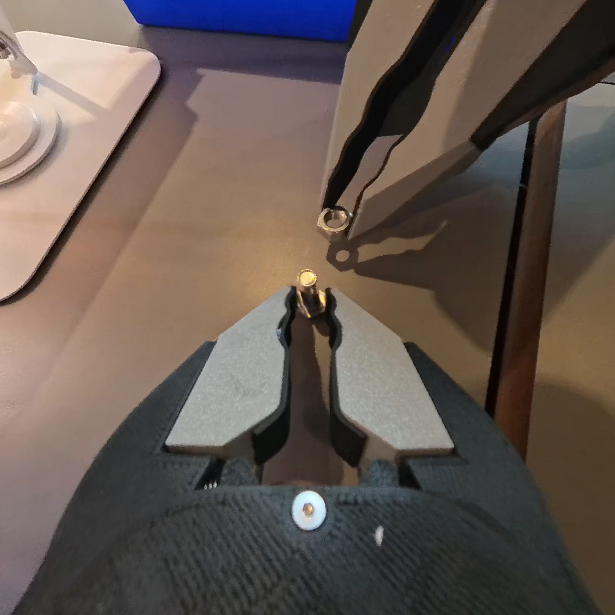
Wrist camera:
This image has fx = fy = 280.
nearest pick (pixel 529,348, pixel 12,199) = pixel 529,348
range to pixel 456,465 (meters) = 0.059
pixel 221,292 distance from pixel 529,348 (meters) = 0.170
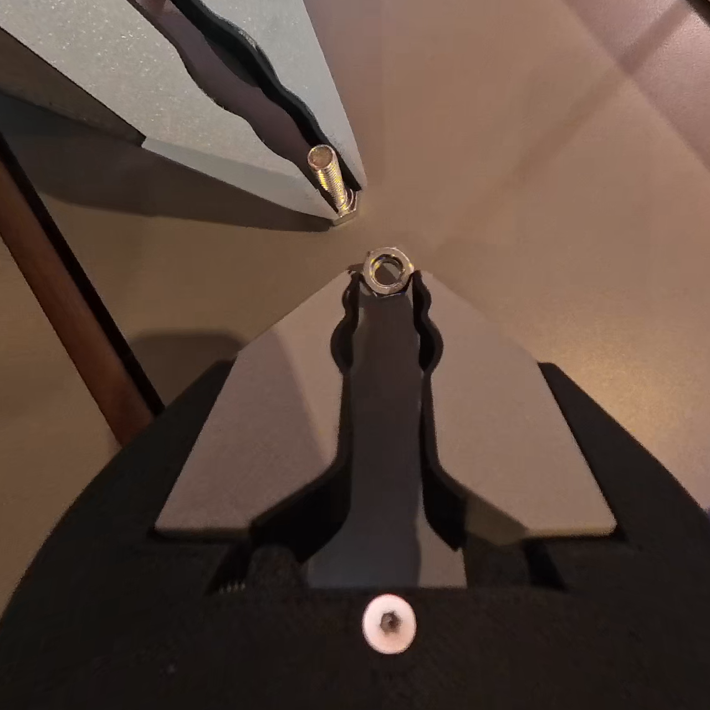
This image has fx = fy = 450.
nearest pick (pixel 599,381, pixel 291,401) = pixel 291,401
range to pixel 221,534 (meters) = 0.067
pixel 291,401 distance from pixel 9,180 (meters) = 0.186
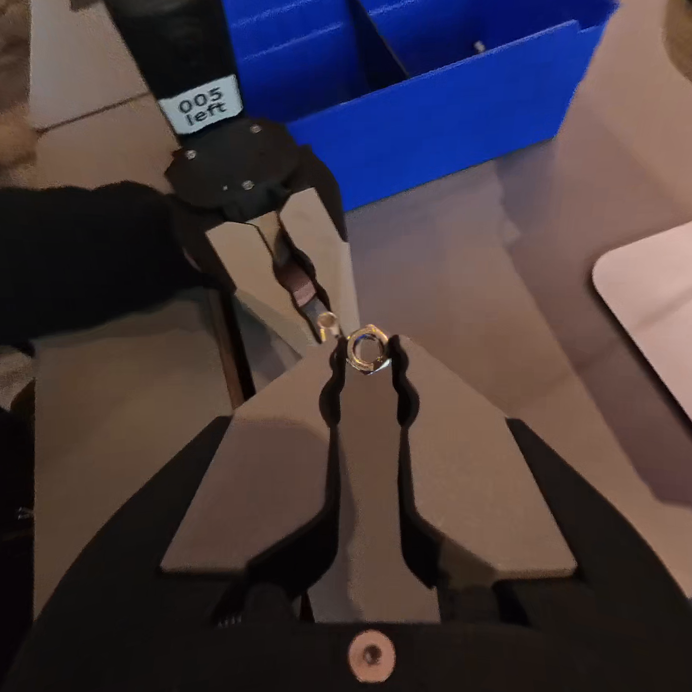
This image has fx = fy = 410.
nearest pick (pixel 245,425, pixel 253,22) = pixel 245,425
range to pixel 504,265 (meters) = 0.330
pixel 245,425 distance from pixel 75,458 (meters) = 0.298
